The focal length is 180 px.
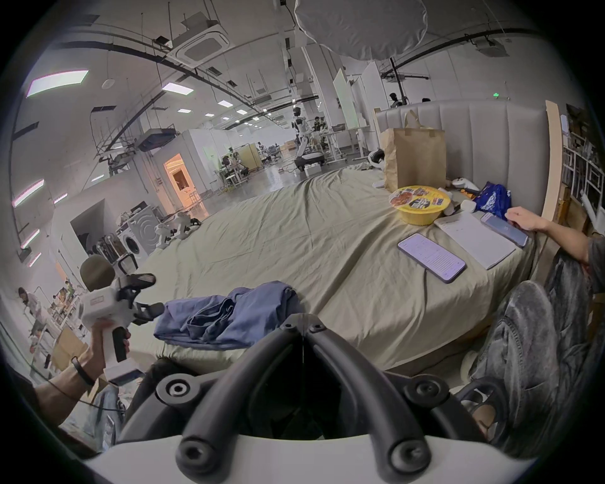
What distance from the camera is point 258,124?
244.70 inches

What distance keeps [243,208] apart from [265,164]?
6323 millimetres

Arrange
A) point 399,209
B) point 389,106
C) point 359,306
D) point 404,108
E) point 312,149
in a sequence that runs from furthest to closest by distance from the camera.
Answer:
point 312,149 > point 389,106 > point 404,108 > point 399,209 > point 359,306

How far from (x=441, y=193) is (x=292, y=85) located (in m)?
7.907

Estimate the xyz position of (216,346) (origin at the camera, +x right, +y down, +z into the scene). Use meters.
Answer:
(-0.177, 0.213, 0.302)

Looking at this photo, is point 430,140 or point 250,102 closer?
point 430,140

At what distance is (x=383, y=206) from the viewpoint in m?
0.571

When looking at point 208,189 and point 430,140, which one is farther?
point 208,189

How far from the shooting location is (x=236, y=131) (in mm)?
6244

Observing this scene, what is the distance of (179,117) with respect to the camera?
501.0 centimetres

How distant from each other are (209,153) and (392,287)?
804.7 cm

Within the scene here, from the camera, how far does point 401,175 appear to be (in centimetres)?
52.7

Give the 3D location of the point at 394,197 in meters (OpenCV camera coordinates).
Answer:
(0.283, -0.140, 0.497)

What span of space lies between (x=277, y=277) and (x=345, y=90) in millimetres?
4487

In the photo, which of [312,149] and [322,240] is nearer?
[322,240]

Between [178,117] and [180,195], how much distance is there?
3.438 m

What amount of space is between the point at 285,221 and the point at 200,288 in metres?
0.407

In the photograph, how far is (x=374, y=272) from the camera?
0.358 metres

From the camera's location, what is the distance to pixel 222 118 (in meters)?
5.810

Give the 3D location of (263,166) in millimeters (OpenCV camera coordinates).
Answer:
(-1557, -3037, 6637)

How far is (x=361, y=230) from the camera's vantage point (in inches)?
19.70

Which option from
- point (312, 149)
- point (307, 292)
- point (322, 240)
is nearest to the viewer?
point (307, 292)

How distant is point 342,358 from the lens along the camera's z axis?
0.064 m
